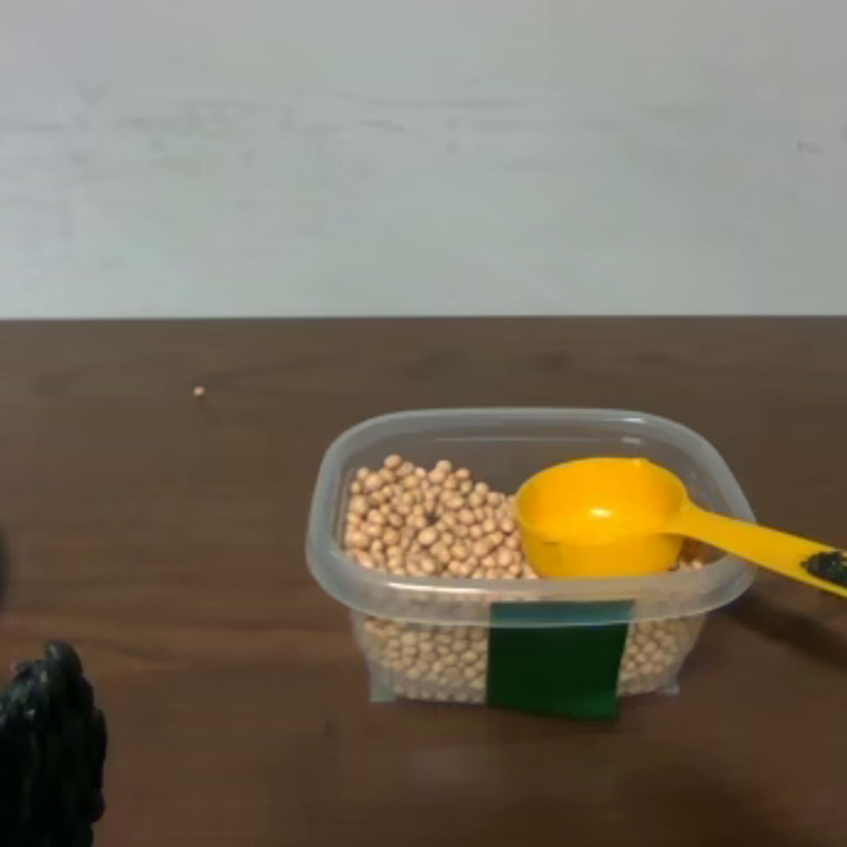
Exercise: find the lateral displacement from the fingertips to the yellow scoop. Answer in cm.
right: 5.2 centimeters
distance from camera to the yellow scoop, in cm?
31.1 centimeters
